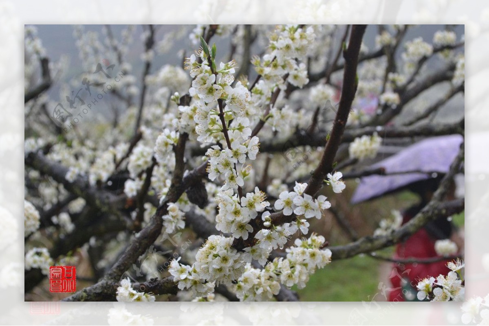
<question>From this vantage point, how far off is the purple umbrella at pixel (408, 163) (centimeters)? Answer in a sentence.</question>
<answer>The depth of the purple umbrella at pixel (408, 163) is 407.8 centimeters.</answer>
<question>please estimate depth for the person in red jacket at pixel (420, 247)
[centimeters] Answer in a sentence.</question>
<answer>Measured from the camera, the person in red jacket at pixel (420, 247) is 403.0 centimeters away.</answer>
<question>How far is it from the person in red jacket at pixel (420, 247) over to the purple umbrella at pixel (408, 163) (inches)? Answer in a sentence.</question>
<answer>The segment joining the person in red jacket at pixel (420, 247) and the purple umbrella at pixel (408, 163) has a length of 19.6 inches.</answer>
